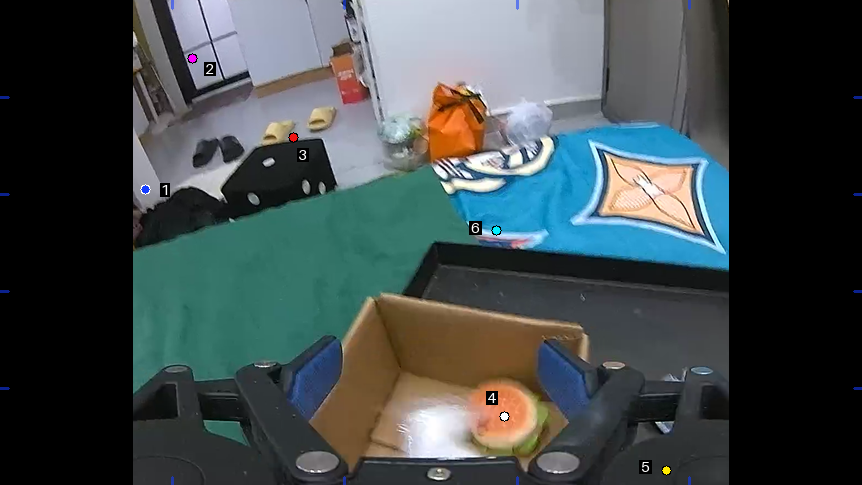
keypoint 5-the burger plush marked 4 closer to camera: Keypoint 5.
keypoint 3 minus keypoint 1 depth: 34.9 cm.
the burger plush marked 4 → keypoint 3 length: 180.6 cm.
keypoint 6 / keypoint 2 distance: 311.5 cm.
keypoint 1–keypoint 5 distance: 192.7 cm.
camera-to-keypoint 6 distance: 46.6 cm.
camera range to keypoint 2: 250.7 cm.
